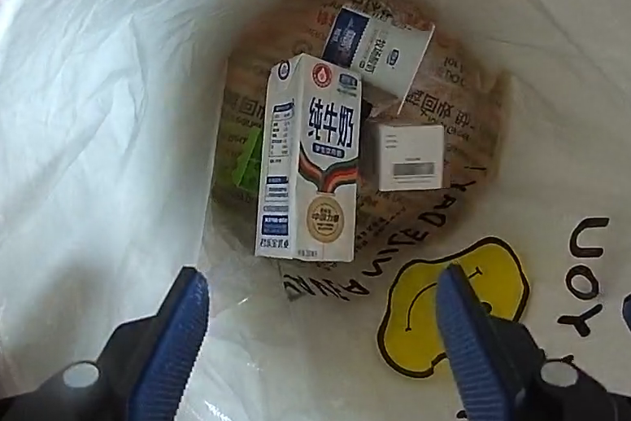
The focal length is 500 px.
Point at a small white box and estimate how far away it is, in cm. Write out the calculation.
Pixel: (408, 152)
Edge pixels: (409, 124), (409, 189)
Size in pixels = 189 - 124 = 65 px
Physical size ≈ 4.2 cm
Distance from the camera = focal length * physical size / size in pixels = 500 * 4.2 / 65 = 32.3 cm
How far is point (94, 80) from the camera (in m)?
0.120
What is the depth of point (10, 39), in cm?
7.4
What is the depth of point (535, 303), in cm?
24.0
